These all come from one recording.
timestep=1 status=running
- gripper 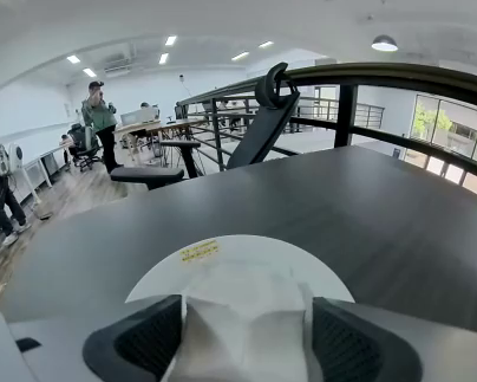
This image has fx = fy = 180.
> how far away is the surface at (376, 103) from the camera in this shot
approximately 5745 millimeters
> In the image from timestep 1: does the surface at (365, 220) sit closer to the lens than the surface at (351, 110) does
yes
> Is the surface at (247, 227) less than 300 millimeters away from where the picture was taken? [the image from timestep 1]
yes
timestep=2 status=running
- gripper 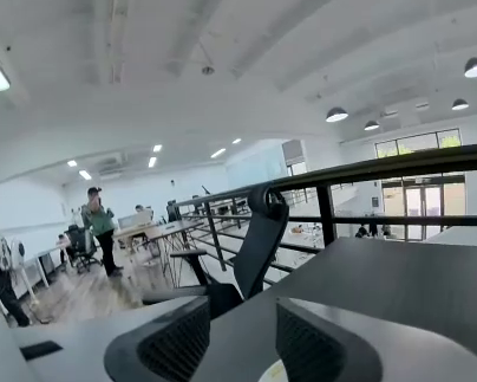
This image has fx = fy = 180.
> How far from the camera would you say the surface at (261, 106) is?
approximately 4780 millimeters
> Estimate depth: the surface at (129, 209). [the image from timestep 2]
approximately 6802 millimeters
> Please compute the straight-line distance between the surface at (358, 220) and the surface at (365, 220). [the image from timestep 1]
approximately 8 millimeters
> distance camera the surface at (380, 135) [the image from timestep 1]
approximately 453 millimeters
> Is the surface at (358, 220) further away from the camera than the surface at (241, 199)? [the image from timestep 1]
no
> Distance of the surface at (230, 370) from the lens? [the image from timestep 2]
approximately 171 millimeters
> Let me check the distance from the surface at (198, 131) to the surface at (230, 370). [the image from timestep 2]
approximately 4077 millimeters
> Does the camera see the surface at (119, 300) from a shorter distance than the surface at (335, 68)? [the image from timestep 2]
yes
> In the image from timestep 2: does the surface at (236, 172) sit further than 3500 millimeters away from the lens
yes
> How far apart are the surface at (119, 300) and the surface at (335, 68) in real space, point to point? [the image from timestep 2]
approximately 6702 millimeters
